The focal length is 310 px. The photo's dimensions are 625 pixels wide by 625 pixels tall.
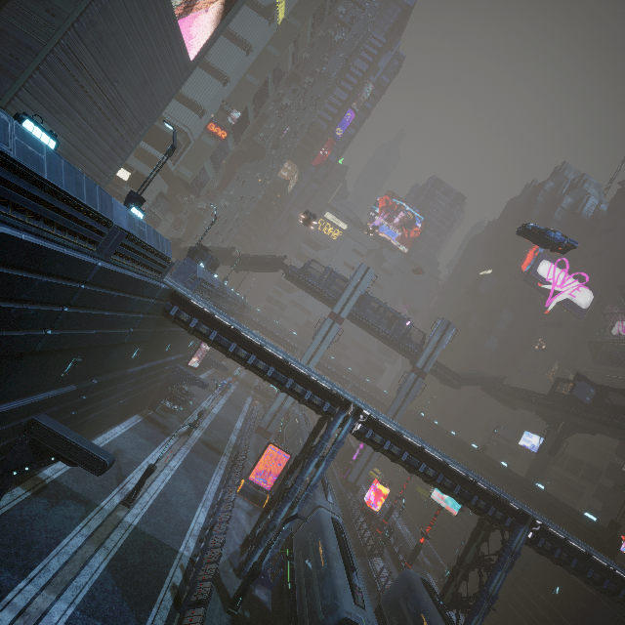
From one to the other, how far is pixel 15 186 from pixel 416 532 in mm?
52866

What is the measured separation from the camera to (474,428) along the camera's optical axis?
72.7 metres

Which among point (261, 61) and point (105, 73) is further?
point (261, 61)

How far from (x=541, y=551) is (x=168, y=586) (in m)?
22.6

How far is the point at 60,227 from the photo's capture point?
9258 millimetres

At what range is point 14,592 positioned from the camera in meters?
11.5

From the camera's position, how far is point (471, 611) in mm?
19438

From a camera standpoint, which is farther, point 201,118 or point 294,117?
point 294,117

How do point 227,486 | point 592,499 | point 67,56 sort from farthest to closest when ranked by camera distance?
point 592,499, point 227,486, point 67,56

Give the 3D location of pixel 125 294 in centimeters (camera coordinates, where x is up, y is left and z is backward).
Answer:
(80, 823, -1376)

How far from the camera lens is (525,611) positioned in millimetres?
28406

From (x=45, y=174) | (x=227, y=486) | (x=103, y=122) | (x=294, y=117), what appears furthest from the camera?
(x=294, y=117)

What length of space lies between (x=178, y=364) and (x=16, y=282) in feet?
78.8

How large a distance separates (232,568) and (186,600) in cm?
473

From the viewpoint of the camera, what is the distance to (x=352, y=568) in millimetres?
15648

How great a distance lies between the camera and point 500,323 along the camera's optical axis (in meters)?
78.4

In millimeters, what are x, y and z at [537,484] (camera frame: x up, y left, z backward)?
(-19960, -26066, -36188)

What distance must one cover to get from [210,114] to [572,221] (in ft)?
290

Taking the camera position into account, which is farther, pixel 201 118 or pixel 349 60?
pixel 349 60

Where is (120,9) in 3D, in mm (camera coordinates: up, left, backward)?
(17359, 10986, -17891)

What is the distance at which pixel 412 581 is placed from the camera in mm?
20391

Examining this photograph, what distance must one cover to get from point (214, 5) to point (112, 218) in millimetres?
26909

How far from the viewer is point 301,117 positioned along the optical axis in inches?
2643
